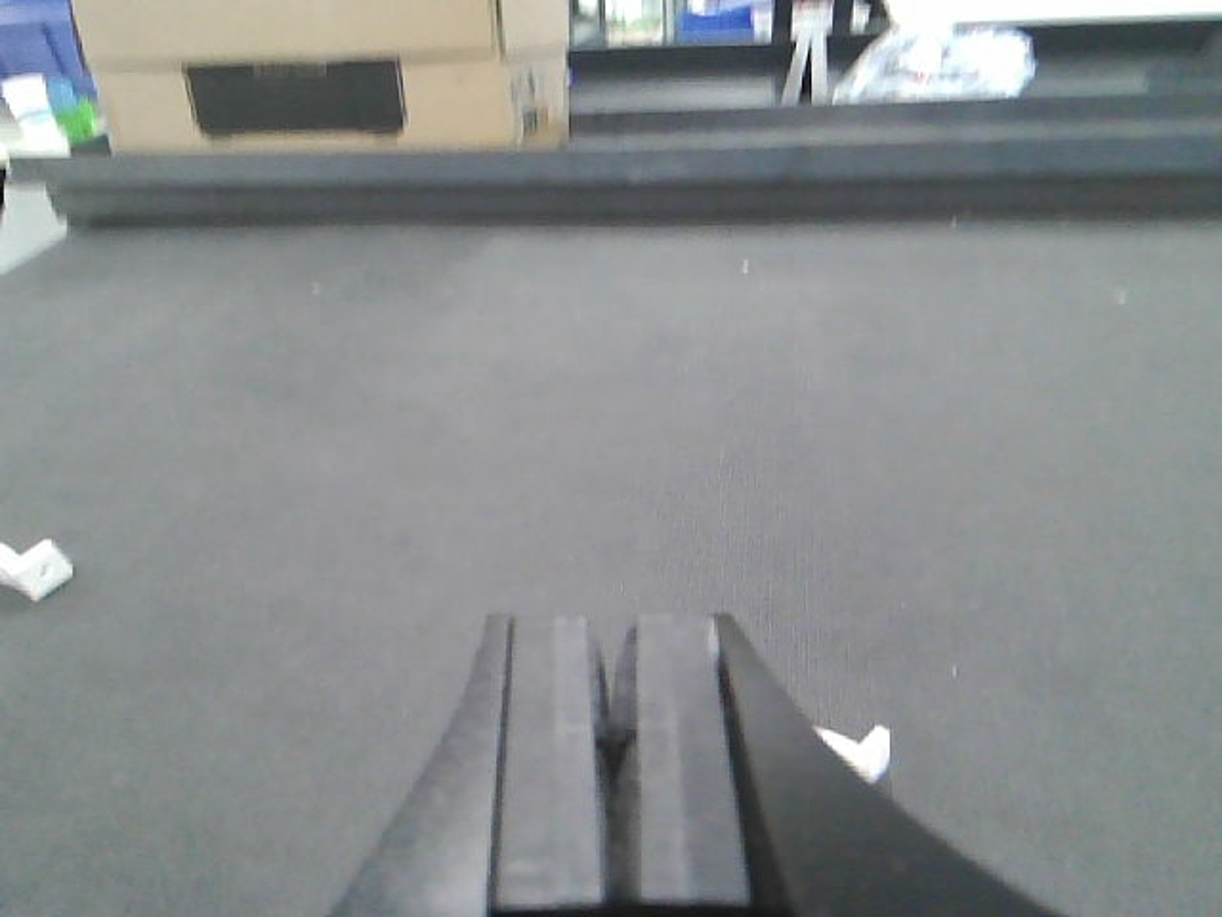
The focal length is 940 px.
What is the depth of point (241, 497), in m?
0.62
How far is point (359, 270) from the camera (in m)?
0.91
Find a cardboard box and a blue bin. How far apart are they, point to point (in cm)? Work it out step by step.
Cardboard box: pixel (125, 33), depth ≈ 98.0 cm
Blue bin: pixel (48, 52), depth ≈ 159.0 cm
Gap across the image ≈ 49.0 cm
Depth gap = 159.0 - 98.0 = 61.0 cm
Total distance = √(gap across the image² + depth gap²) = √(49.0² + 61.0²) = 78.2 cm
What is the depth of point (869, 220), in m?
0.91
